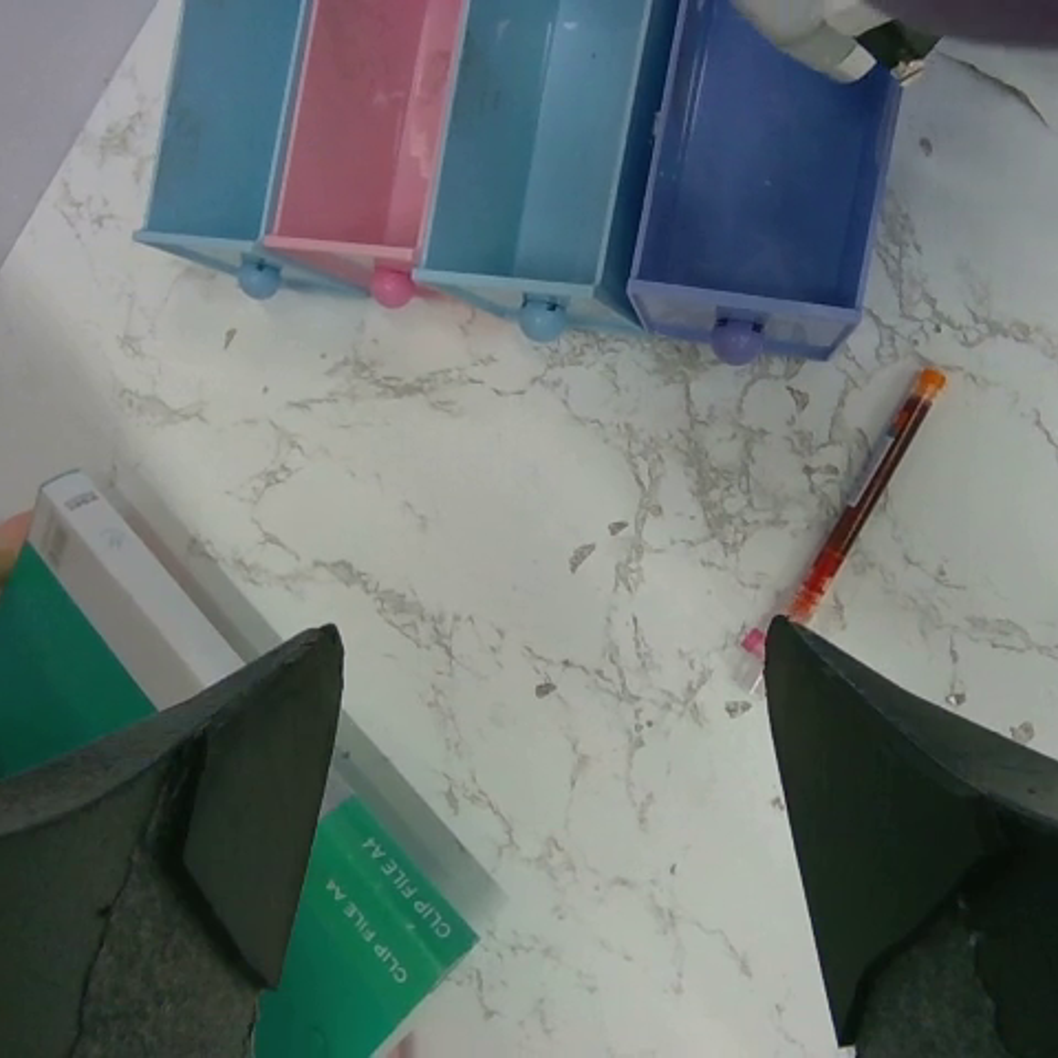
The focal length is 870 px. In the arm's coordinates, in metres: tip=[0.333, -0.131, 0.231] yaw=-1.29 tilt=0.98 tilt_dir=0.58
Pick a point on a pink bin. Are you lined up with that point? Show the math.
Pink bin: at (378, 67)
Where the gripper would land if it went straight down: (776, 597)
Offset right in the picture ≈ -0.157 m
Offset up in the picture ≈ 0.229 m
Picture right, in the arm's axes = (cos(yaw), sin(yaw)) = (cos(-1.29), sin(-1.29)) = (0.277, -0.961)
Picture up, in the arm's axes = (-sin(yaw), cos(yaw)) = (0.961, 0.277)
Move = offset right × picture right + offset up × picture up = -0.157 × (0.277, -0.961) + 0.229 × (0.961, 0.277) = (0.177, 0.214) m
New position = tip + move = (0.333, -0.131) + (0.177, 0.214) = (0.510, 0.083) m
Distance to move = √(0.177² + 0.214²) = 0.278 m
Lined up (within 0.02 m)? 0.278 ≥ 0.02, so no
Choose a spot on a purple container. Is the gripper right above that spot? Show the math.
Purple container: at (754, 243)
Where the gripper would land if it went straight down: (776, 597)
Offset right in the picture ≈ -0.002 m
Offset up in the picture ≈ 0.138 m
Picture right, in the arm's axes = (cos(yaw), sin(yaw)) = (cos(-1.29), sin(-1.29)) = (0.277, -0.961)
Picture up, in the arm's axes = (-sin(yaw), cos(yaw)) = (0.961, 0.277)
Move = offset right × picture right + offset up × picture up = -0.002 × (0.277, -0.961) + 0.138 × (0.961, 0.277) = (0.132, 0.040) m
New position = tip + move = (0.333, -0.131) + (0.132, 0.040) = (0.465, -0.091) m
Distance to move = √(0.132² + 0.040²) = 0.138 m
Lined up (within 0.02 m)? 0.138 ≥ 0.02, so no
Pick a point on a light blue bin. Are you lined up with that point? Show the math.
Light blue bin: at (543, 166)
Where the gripper would land if it went straight down: (776, 597)
Offset right in the picture ≈ -0.094 m
Offset up in the picture ≈ 0.187 m
Picture right, in the arm's axes = (cos(yaw), sin(yaw)) = (cos(-1.29), sin(-1.29)) = (0.277, -0.961)
Picture up, in the arm's axes = (-sin(yaw), cos(yaw)) = (0.961, 0.277)
Move = offset right × picture right + offset up × picture up = -0.094 × (0.277, -0.961) + 0.187 × (0.961, 0.277) = (0.154, 0.142) m
New position = tip + move = (0.333, -0.131) + (0.154, 0.142) = (0.487, 0.011) m
Distance to move = √(0.154² + 0.142²) = 0.209 m
Lined up (within 0.02 m)? 0.209 ≥ 0.02, so no
